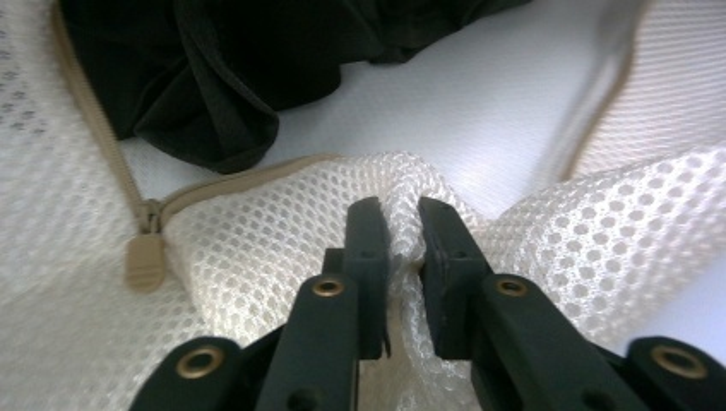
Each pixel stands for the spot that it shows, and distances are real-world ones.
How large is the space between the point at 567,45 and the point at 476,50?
0.046 meters

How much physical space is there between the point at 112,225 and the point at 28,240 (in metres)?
0.020

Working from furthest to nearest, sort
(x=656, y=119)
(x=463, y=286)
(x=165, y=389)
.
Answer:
(x=656, y=119)
(x=463, y=286)
(x=165, y=389)

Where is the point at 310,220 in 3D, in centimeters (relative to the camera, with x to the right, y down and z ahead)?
(-1.6, 0.4, 11.2)

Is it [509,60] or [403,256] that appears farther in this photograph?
[509,60]

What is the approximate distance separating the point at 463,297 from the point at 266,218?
63 mm

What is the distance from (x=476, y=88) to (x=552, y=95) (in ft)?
0.122

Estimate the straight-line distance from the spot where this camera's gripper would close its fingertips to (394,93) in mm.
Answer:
90

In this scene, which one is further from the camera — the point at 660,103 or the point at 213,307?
the point at 660,103

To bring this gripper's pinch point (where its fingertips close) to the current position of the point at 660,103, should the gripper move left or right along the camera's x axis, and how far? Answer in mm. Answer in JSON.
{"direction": "right", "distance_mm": 122}

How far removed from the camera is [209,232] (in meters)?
0.106

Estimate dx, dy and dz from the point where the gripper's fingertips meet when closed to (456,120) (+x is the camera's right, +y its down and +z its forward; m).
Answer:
(0.035, -0.048, 0.064)

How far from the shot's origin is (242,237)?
0.348ft

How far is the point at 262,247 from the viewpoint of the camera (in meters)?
0.105

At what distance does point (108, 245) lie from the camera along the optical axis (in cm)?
10.6

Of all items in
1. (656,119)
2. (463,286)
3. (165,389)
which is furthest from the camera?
(656,119)

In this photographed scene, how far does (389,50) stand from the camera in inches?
7.01

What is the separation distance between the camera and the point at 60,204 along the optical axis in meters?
0.102

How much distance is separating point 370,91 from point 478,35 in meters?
0.062

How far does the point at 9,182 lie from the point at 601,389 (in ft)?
0.453

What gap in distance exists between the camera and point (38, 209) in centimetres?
10.1

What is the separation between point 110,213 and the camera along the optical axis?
107 mm

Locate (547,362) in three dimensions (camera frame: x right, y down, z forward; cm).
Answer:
(2.6, 2.2, 5.1)

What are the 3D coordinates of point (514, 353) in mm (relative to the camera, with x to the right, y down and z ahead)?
(22, 22, 55)

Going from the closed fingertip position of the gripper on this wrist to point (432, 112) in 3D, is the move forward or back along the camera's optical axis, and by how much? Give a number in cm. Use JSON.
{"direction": "forward", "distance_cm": 6.4}

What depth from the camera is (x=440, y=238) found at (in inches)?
3.10

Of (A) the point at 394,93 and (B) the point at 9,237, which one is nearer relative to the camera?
(B) the point at 9,237
